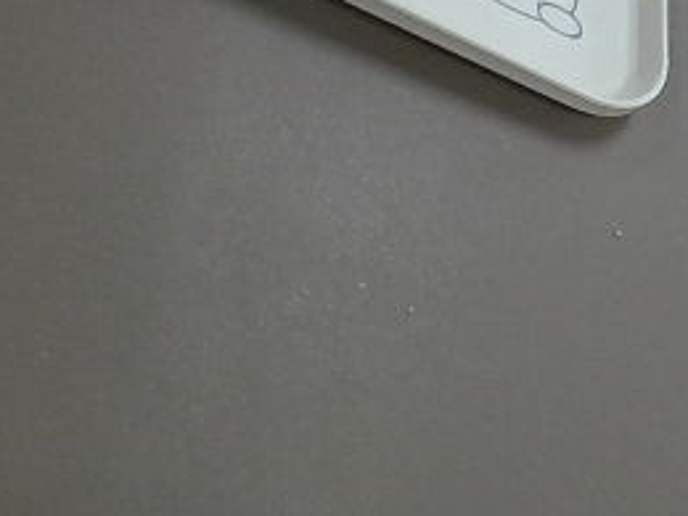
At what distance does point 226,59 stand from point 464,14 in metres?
0.090

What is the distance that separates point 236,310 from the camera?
0.320 m

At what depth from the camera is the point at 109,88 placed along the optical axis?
0.335 m

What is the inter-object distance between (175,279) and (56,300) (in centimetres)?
3.0

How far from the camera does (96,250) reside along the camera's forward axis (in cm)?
31.1

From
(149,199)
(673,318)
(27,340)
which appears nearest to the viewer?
(27,340)

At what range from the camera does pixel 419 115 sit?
1.246ft

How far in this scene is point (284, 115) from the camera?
35.6 centimetres

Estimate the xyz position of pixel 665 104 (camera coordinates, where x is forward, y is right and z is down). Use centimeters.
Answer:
(43.6, 11.5, -5.5)

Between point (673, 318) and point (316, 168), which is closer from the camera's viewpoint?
point (316, 168)

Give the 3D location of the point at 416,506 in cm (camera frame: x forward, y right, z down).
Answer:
(31.5, 1.9, 6.4)

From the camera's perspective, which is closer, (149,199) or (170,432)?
(170,432)

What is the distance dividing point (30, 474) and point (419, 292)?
0.120 metres

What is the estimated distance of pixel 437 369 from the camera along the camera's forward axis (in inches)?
13.32

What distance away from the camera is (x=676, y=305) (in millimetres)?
391

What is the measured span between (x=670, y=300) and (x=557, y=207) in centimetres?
4.8

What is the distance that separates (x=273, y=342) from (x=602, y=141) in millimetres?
151

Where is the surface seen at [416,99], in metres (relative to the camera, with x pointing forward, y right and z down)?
(0.382, 0.023, -0.048)

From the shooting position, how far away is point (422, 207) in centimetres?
36.3

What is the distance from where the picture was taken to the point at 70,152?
32.1cm

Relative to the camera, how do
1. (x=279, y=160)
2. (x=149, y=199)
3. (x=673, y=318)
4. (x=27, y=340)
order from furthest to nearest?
(x=673, y=318) → (x=279, y=160) → (x=149, y=199) → (x=27, y=340)

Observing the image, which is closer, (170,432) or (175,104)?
(170,432)

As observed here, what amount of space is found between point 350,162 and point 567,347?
3.30 inches
